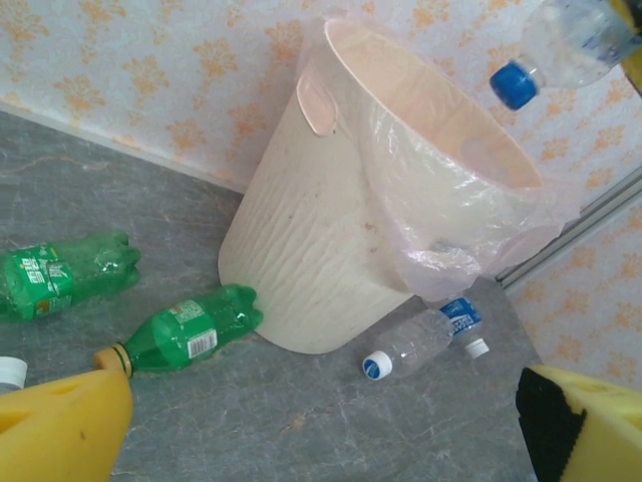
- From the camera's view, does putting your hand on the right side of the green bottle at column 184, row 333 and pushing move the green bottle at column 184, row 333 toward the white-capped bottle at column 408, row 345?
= no
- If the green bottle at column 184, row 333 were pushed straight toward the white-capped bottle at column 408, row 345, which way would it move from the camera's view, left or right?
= right
